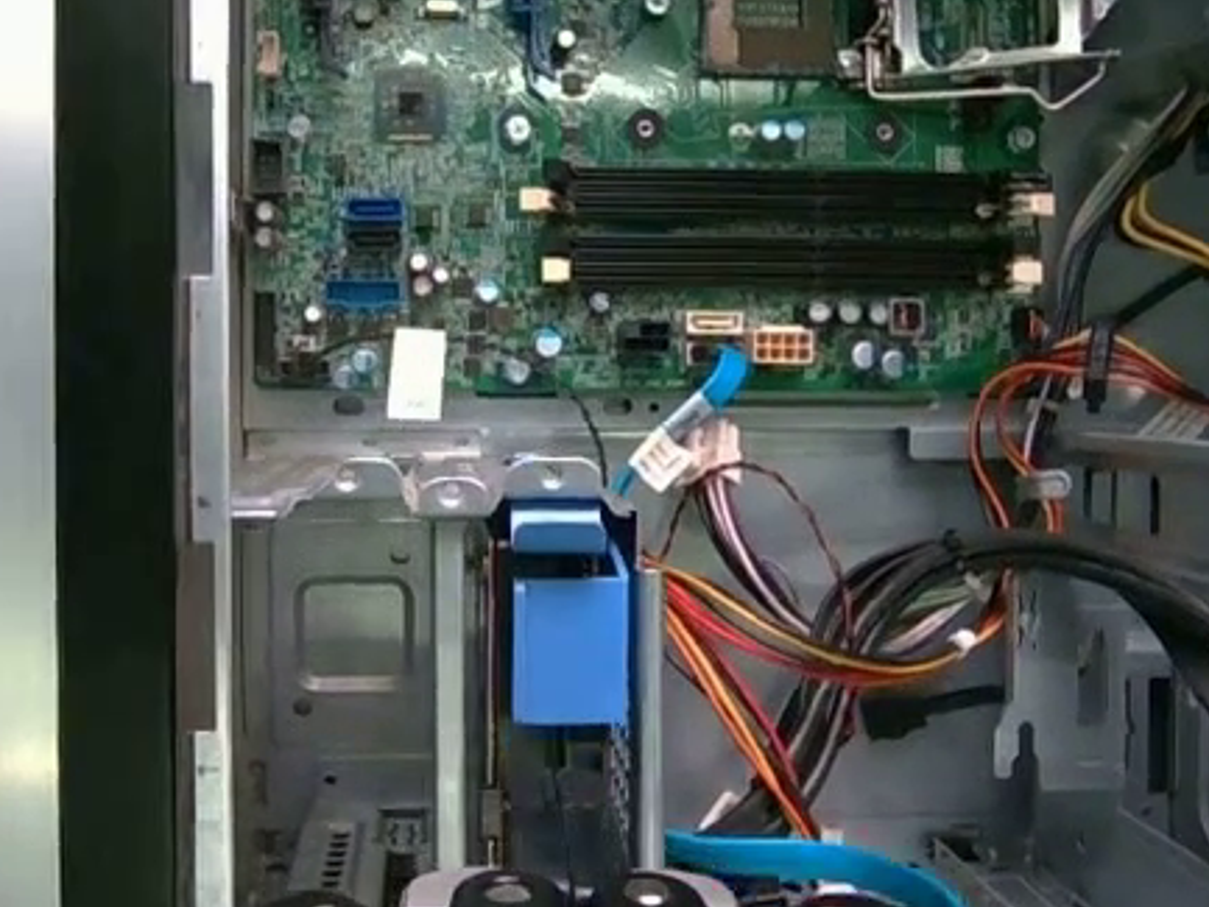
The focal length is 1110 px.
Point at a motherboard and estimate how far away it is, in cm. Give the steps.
Pixel: (610, 104)
Edges: (256, 47), (1080, 54)
Size in pixels = √((1080 - 256)² + (54 - 47)²) = 824 px
Physical size ≈ 24.1 cm
Depth = focal length × physical size / size in pixels = 1110 × 24.1 / 824 = 32.5 cm
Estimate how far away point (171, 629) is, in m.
0.178
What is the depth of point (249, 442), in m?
0.338
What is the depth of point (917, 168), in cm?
34.1
